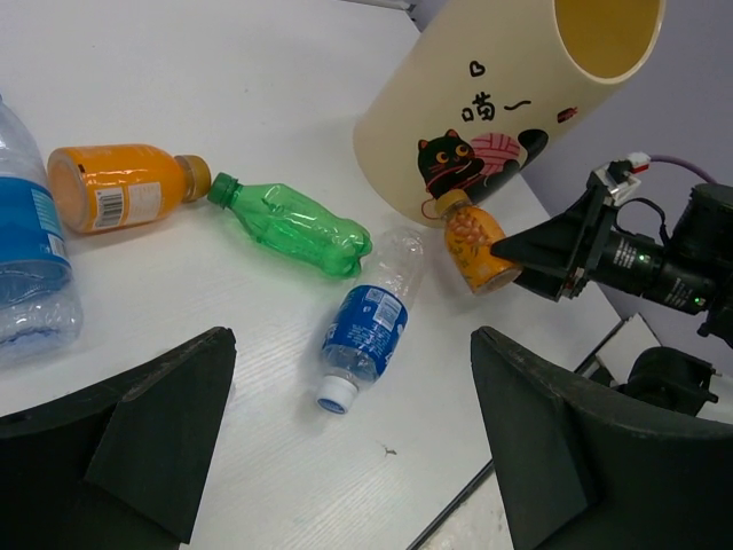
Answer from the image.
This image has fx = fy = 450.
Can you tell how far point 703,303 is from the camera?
About 41.6 centimetres

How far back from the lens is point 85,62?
About 43.2 centimetres

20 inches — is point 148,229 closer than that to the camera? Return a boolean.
True

